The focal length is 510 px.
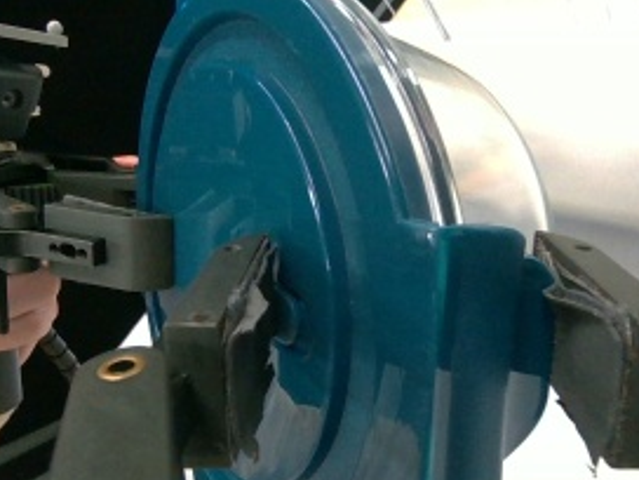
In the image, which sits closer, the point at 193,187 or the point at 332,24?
the point at 332,24

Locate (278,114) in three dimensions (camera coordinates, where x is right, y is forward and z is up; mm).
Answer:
(-8, 99, 24)

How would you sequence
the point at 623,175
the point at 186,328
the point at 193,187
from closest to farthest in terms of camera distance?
the point at 186,328 < the point at 193,187 < the point at 623,175

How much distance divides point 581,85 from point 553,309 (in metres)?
0.317

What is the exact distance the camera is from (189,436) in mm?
69

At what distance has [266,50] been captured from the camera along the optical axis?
0.348 ft

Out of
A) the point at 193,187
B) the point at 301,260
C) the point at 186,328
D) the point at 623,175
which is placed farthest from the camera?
the point at 623,175

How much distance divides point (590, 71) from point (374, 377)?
1.120ft

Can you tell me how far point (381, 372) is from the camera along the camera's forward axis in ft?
0.265

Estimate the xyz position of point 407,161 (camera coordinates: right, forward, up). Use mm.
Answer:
(14, 78, 12)

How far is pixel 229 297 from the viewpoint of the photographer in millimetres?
75

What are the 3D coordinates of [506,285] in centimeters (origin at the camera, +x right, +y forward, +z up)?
(2.7, 7.1, -0.7)

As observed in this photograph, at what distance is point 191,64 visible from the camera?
0.155 metres

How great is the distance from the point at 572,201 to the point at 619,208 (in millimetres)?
28

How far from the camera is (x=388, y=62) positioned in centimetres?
8.7

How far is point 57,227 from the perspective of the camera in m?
0.165

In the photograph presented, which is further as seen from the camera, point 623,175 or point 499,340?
point 623,175

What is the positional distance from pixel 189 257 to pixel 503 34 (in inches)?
14.49

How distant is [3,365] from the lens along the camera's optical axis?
0.805 ft

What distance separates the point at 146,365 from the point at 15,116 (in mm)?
212

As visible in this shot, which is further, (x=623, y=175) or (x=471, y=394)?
(x=623, y=175)

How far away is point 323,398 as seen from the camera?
0.092 metres

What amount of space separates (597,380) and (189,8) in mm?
139
